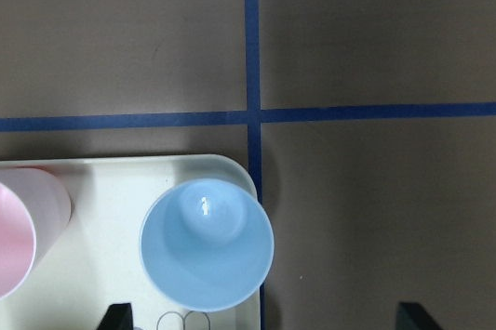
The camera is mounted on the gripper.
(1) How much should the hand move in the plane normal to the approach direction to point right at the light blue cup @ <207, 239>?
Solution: left by 3.5cm; down by 2.3cm
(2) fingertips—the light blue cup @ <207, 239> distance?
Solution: about 16.9cm
